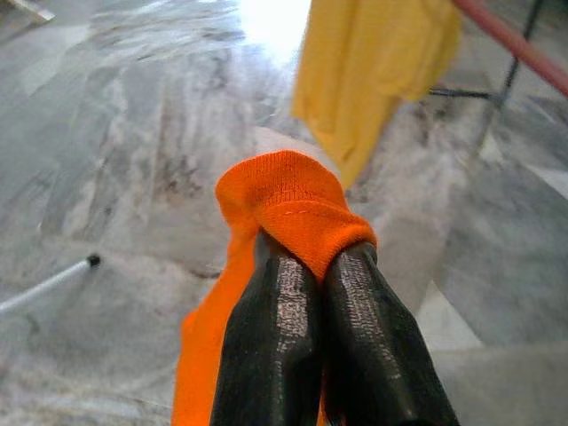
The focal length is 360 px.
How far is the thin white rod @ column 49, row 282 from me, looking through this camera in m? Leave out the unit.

0.77

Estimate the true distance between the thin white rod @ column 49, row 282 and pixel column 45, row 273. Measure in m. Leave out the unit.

0.11

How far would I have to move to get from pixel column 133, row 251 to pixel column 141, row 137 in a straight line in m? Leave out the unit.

0.39

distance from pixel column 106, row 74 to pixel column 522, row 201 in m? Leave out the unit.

1.36

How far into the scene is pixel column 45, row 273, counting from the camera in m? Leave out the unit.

0.86

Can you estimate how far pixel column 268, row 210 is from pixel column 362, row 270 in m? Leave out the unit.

0.03

